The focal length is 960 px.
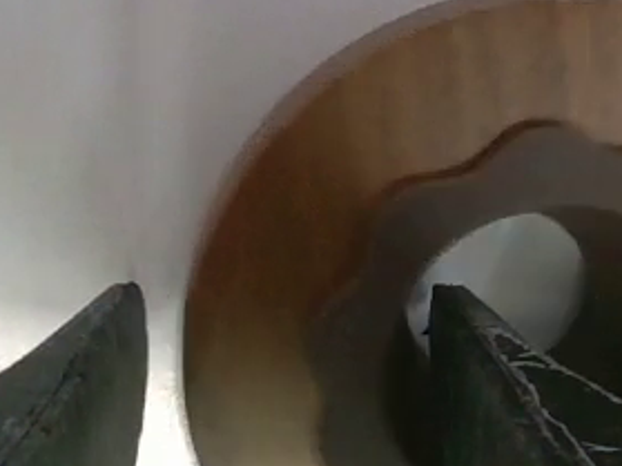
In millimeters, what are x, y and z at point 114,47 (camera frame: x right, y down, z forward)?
(-29, -28, 142)

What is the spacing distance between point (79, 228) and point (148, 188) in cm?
1.3

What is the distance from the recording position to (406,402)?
141mm

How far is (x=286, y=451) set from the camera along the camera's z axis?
13.5 cm

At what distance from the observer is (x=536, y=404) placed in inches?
3.79

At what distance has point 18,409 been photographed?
0.095m

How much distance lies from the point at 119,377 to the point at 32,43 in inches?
2.10

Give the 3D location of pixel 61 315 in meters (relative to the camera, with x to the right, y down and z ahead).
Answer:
(-0.040, 0.013, 0.154)

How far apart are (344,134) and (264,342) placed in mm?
30

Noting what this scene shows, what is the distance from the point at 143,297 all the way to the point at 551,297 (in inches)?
2.62

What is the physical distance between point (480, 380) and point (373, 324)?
0.96 inches

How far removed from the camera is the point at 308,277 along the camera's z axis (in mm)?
127

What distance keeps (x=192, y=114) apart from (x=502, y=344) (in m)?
0.060

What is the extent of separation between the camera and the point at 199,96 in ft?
0.478

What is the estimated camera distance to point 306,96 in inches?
4.80

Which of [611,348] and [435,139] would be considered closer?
[435,139]

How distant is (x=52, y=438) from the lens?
9.0 cm

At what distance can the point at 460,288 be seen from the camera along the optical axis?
149 millimetres

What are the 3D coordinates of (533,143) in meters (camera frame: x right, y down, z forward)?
(0.029, -0.012, 0.125)

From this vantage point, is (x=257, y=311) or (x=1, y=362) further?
(x=1, y=362)

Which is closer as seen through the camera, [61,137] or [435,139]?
[435,139]
